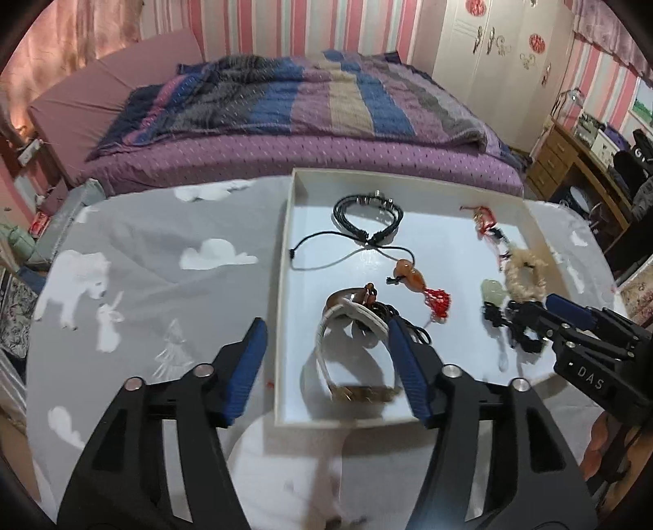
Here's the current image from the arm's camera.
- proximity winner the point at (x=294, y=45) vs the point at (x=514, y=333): the point at (x=514, y=333)
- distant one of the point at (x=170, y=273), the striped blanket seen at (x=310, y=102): the striped blanket seen at (x=310, y=102)
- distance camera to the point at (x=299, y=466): 13.5 cm
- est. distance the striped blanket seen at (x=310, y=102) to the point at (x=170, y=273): 100.9 cm
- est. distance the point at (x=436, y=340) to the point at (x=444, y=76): 233.8 cm
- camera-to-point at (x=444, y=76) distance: 156.9 cm
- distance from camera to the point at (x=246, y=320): 19.5 cm
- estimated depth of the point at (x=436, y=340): 19.7 cm
